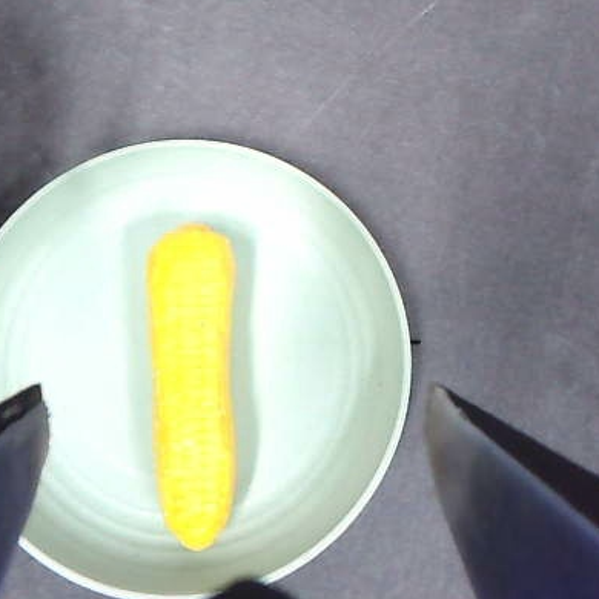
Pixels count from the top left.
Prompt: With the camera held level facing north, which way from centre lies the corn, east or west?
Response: west

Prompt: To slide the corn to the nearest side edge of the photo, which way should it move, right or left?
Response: left

